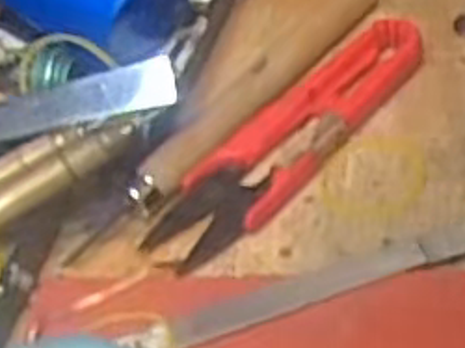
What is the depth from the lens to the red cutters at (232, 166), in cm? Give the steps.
Edges: (142, 252), (414, 23)
True size parallel to the image plane ~ 9.5 cm
Size in pixels = sqrt((414 - 142)**2 + (252 - 23)**2) = 356 px
Focal length ~ 1080 px
Distance = focal length * true size / size in pixels = 1080 * 9.5 / 356 = 28.8 cm
